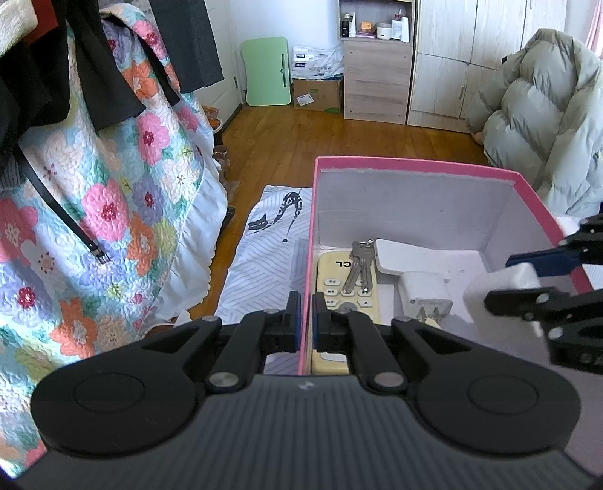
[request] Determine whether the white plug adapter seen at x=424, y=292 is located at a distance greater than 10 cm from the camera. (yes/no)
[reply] Yes
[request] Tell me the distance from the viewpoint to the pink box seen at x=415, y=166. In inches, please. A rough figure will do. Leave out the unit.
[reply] 9
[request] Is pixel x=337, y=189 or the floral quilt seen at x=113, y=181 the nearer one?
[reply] pixel x=337, y=189
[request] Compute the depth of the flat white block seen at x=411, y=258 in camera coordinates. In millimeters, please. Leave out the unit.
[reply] 254
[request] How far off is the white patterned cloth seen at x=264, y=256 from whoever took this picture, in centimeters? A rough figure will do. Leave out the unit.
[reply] 30
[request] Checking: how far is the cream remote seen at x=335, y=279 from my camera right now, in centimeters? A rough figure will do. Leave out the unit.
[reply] 25
